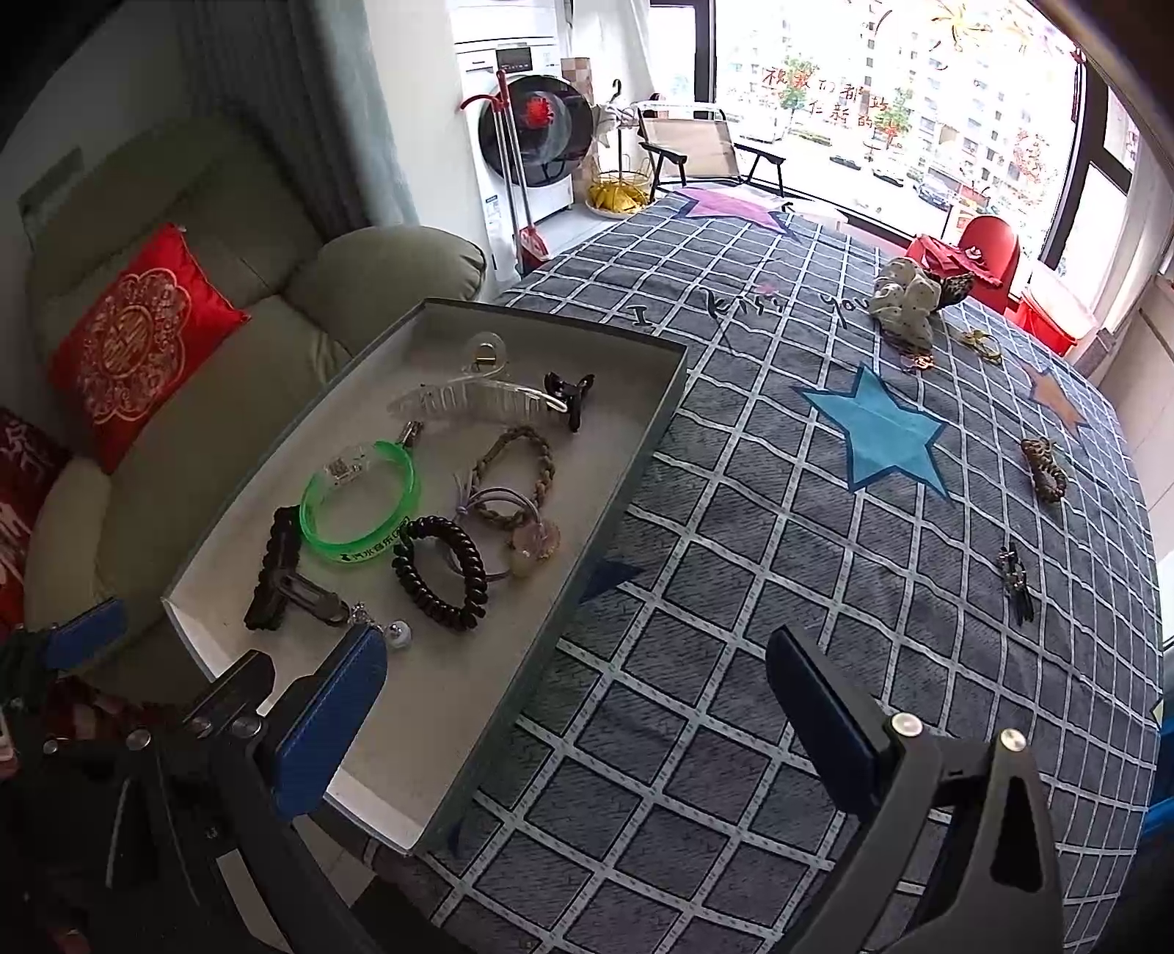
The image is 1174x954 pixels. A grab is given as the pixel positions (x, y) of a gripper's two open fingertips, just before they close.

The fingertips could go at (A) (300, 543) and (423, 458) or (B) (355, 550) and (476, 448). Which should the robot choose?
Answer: A

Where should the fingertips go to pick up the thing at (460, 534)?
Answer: [[308, 558], [426, 461]]

